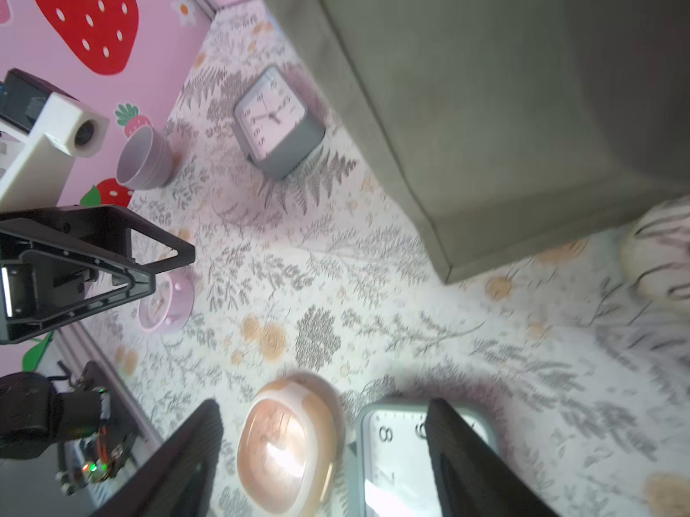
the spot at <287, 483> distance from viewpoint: 26.0 centimeters
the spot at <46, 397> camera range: 35.8 centimeters
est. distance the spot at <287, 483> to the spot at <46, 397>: 35.8 centimeters
